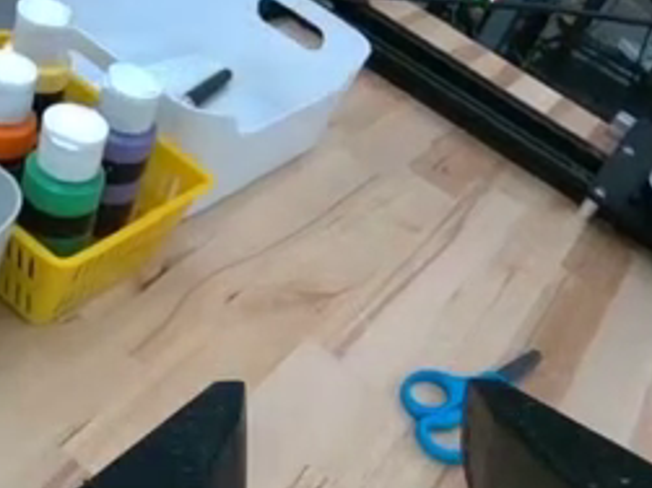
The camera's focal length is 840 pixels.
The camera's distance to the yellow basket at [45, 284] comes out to 36 cm.
